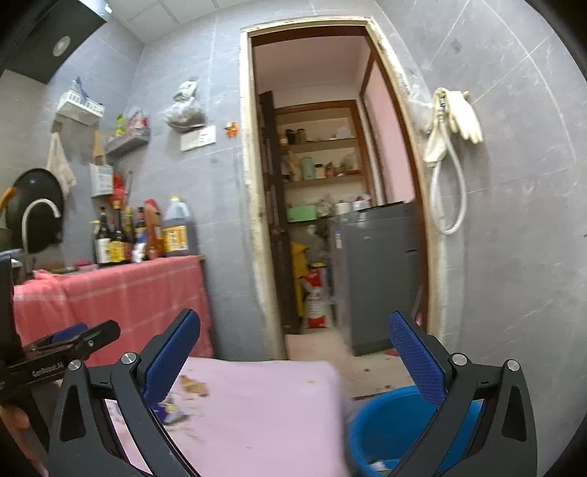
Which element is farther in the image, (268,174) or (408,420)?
(268,174)

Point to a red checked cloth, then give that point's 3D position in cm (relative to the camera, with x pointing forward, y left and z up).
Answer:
(120,294), at (40.2, 39.1, -11.3)

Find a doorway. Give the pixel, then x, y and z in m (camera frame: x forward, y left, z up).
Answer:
[330, 206], at (1.975, -0.349, 0.348)

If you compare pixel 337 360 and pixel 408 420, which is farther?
pixel 337 360

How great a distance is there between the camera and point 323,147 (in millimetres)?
2071

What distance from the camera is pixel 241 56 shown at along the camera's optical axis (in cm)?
80.5

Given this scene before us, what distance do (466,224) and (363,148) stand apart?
1483mm

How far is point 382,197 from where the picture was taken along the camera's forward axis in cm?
186.6

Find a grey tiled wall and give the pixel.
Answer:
(513, 220)

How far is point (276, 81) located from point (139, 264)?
7.012ft

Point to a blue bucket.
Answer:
[385, 429]

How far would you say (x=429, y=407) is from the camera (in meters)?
0.326

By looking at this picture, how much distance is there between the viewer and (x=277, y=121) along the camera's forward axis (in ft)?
6.891

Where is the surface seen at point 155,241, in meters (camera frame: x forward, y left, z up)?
(0.742, 0.512, 0.012)

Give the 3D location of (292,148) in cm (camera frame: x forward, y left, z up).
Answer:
(207.1, -1.7, 94.1)

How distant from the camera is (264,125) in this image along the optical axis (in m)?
1.638

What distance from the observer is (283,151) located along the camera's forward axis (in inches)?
80.90

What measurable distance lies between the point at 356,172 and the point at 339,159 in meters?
0.223

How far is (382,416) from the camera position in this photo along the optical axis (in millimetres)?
345

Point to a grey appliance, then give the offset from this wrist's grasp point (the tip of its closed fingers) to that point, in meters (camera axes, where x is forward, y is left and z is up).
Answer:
[378, 272], offset (1.024, -0.468, -0.109)

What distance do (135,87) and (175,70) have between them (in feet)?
1.067

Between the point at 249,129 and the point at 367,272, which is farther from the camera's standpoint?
the point at 367,272
